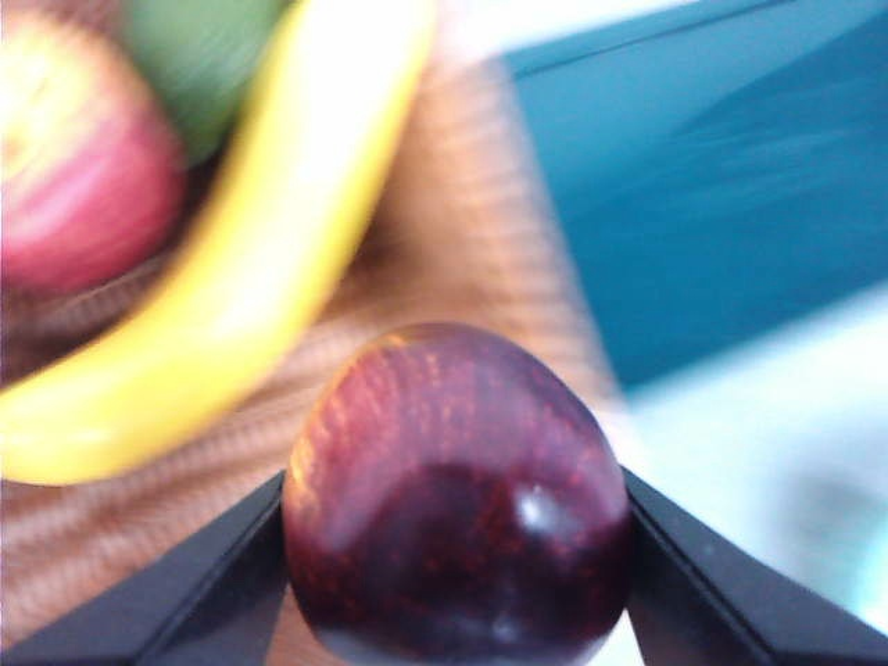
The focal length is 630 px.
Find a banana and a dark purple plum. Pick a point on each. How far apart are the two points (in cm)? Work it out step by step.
Banana: at (282, 221), depth ≈ 20.1 cm
Dark purple plum: at (458, 530), depth ≈ 8.8 cm
Offset in the image plane ≈ 8.4 cm
Depth offset = 20.1 − 8.8 = 11.3 cm
Total distance = √(offset in the image plane² + depth offset²) = √(8.4² + 11.3²) = 14.1 cm
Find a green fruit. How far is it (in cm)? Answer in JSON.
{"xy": [196, 49], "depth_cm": 19.6}
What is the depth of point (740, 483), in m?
0.28
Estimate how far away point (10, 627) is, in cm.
21.8
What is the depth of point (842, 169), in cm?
29.9
